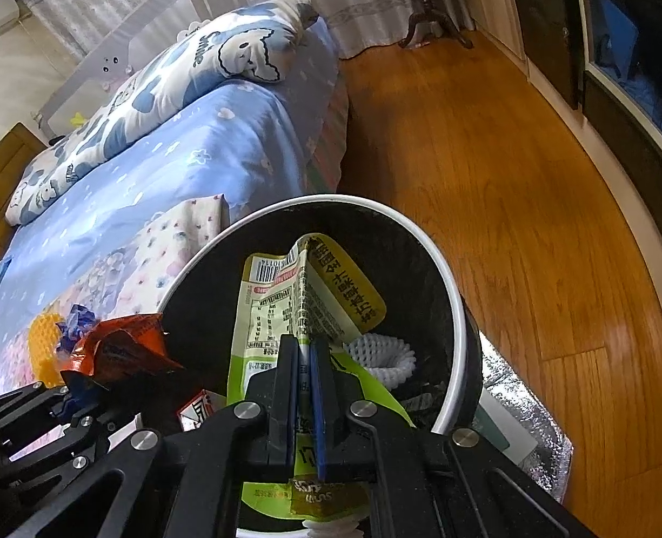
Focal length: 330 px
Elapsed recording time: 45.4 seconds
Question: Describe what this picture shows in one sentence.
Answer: A black gripper is over a lined trash bin with a green and yellow package in it, beside a bed with blue bedding in a room with a wooden floor.

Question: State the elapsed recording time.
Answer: The elapsed recording time is 45.4 seconds.

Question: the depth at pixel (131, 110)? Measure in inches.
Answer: That's 32.2 inches.

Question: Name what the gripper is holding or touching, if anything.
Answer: A green and yellow package

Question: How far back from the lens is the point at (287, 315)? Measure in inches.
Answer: Looks like 5.2 inches.

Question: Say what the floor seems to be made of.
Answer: The floor seems to be made of wood.

